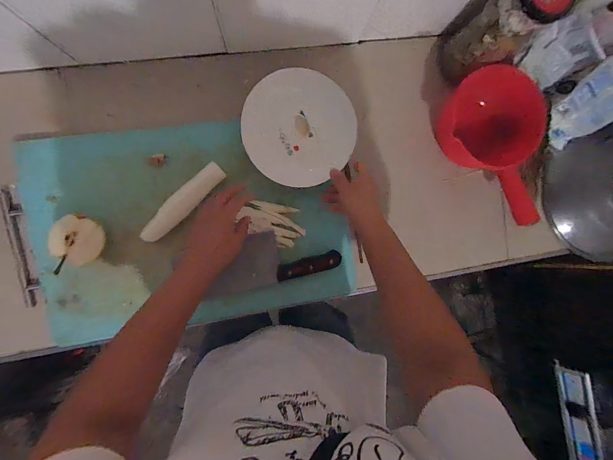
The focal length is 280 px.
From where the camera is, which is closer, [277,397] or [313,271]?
[277,397]

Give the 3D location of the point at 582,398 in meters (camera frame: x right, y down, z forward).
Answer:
(0.887, 0.541, 0.883)

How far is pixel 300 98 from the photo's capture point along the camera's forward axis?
484 mm

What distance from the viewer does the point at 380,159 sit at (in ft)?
1.73

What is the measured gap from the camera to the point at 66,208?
0.47 m

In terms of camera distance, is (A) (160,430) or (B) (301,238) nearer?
(A) (160,430)

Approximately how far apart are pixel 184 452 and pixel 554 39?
0.81 m

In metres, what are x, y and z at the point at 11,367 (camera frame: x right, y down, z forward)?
(-0.882, 0.411, 0.828)

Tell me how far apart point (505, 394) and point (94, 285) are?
1.66m

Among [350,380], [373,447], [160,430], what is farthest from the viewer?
[350,380]

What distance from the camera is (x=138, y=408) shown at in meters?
0.32

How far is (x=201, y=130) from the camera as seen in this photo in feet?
1.55

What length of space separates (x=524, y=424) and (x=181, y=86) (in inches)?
71.02

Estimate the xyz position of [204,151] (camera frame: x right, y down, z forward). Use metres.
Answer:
(-0.179, -0.138, 0.484)

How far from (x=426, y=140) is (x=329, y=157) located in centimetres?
21.5

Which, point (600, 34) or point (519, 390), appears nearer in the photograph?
point (600, 34)

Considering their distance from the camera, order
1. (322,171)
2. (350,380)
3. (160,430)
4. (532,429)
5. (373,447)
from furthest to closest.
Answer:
(532,429) > (322,171) > (350,380) > (160,430) > (373,447)

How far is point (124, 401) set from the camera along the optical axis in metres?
0.31

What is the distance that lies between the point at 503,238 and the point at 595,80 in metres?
0.31

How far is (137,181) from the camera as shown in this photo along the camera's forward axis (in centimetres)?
47.2

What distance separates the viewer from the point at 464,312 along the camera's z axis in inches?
54.80

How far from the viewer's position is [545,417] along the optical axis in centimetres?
114.6

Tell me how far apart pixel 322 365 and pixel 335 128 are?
403mm
